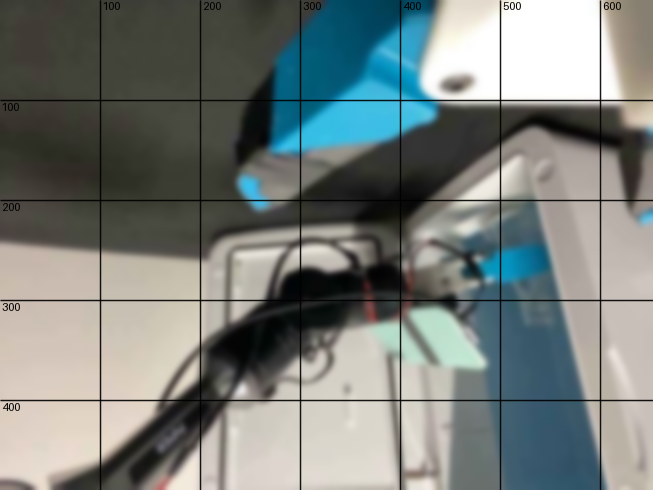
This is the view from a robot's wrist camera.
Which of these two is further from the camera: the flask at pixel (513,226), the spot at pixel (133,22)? The flask at pixel (513,226)
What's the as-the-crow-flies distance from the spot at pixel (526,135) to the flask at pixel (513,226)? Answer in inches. 5.7 inches
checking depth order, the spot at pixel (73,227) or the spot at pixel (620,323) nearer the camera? The spot at pixel (620,323)
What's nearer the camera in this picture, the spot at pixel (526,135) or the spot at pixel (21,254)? The spot at pixel (526,135)
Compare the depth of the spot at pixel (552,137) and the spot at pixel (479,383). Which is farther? The spot at pixel (479,383)
